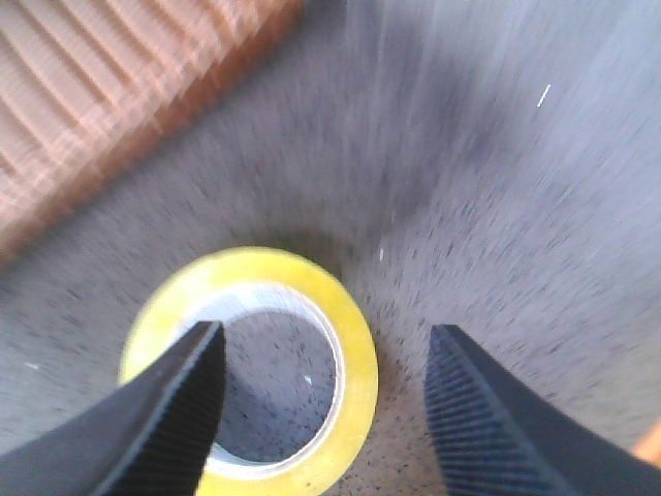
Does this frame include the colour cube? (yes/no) No.
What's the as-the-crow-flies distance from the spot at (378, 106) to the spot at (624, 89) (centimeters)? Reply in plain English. roughly 14.7 cm
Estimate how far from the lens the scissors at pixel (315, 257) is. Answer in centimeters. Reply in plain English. I don't see the scissors anywhere in the frame.
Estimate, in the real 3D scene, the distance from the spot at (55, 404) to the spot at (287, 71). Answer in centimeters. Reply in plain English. Straight line: 23.3 cm.
